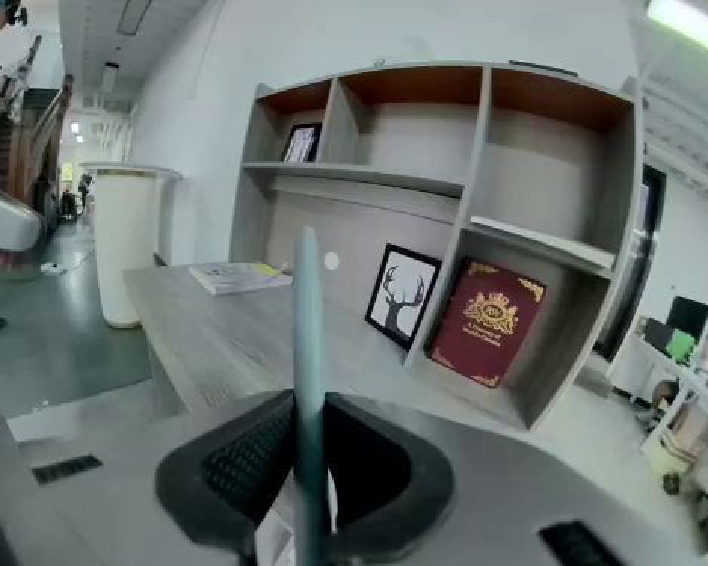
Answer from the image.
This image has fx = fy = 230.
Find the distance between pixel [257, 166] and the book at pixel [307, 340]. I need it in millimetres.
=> 620 millimetres
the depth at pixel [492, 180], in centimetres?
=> 41.2 centimetres
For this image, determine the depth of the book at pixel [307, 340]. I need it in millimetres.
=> 109 millimetres
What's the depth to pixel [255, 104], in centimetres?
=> 53.9 centimetres
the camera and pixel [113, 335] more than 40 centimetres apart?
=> yep
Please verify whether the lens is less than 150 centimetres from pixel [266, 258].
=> yep
